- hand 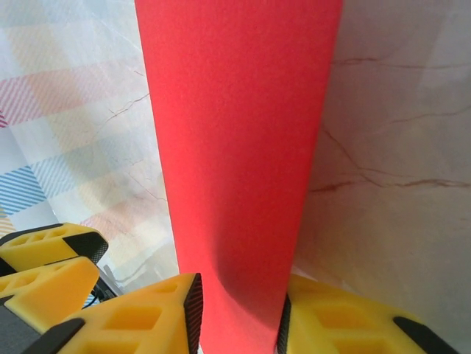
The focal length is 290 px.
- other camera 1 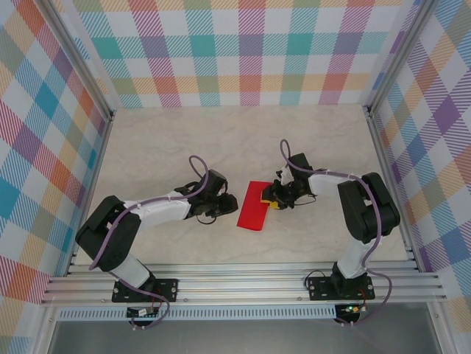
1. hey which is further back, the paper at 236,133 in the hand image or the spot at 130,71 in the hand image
spot at 130,71 in the hand image
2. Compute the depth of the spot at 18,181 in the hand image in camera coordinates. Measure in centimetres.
60.8
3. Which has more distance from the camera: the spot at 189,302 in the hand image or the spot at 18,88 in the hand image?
spot at 18,88 in the hand image
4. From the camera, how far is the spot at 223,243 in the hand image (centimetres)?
9.5
